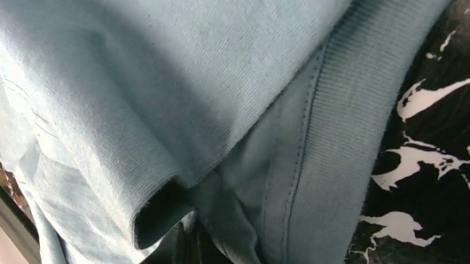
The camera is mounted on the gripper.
Depth estimate for the cloth at x=144, y=96, please. Reply in plain English. I'd say 12.1 centimetres.
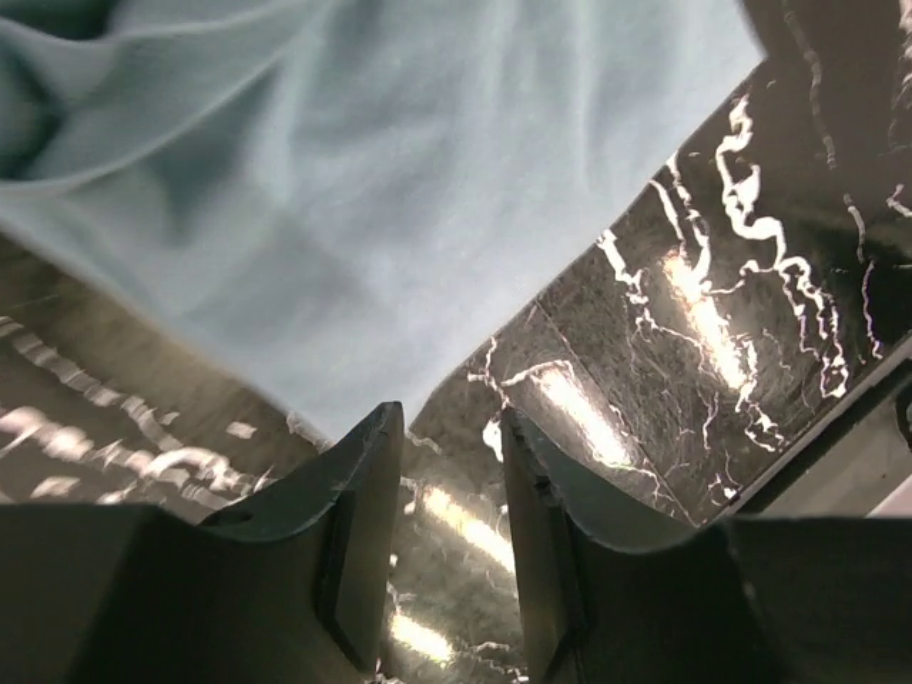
Depth estimate for the cloth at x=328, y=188, please. Reply in plain English. I'd say 18.4 centimetres.
